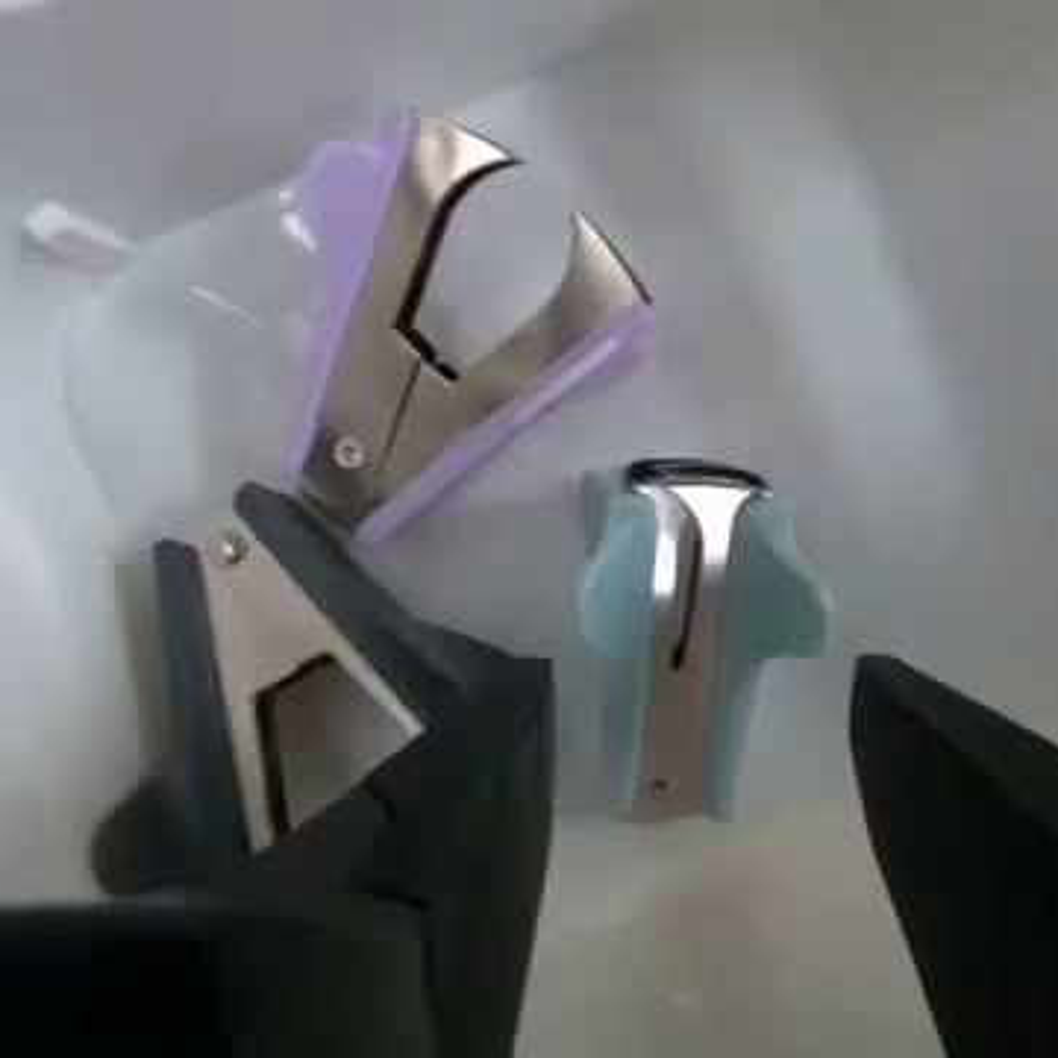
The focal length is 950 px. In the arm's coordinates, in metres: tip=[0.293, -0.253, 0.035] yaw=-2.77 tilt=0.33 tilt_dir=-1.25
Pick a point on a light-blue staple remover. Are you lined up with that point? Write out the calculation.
Light-blue staple remover: at (692, 624)
Where the gripper would land: (704, 668)
Offset right in the image ≈ -0.001 m
Offset up in the image ≈ 0.006 m
Image right, in the arm's axes = (cos(yaw), sin(yaw)) = (cos(-2.77), sin(-2.77)) = (-0.932, -0.363)
Image up, in the arm's axes = (-sin(yaw), cos(yaw)) = (0.363, -0.932)
Move = offset right × image right + offset up × image up = -0.001 × (-0.932, -0.363) + 0.006 × (0.363, -0.932) = (0.003, -0.005) m
Goal = tip + move = (0.293, -0.253) + (0.003, -0.005) = (0.296, -0.258) m
Length of the move = √(0.003² + (-0.005)²) = 0.006 m
Lined up (within 0.02 m)? 0.006 < 0.02, so yes
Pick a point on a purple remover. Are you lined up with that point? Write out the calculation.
Purple remover: at (368, 362)
Where the gripper would land: (704, 668)
Offset right in the image ≈ -0.045 m
Offset up in the image ≈ 0.040 m
Image right, in the arm's axes = (cos(yaw), sin(yaw)) = (cos(-2.77), sin(-2.77)) = (-0.932, -0.363)
Image up, in the arm's axes = (-sin(yaw), cos(yaw)) = (0.363, -0.932)
Move = offset right × image right + offset up × image up = -0.045 × (-0.932, -0.363) + 0.040 × (0.363, -0.932) = (0.056, -0.021) m
Goal = tip + move = (0.293, -0.253) + (0.056, -0.021) = (0.349, -0.274) m
Length of the move = √(0.056² + (-0.021)²) = 0.060 m
Lined up (within 0.02 m)? 0.060 ≥ 0.02, so no
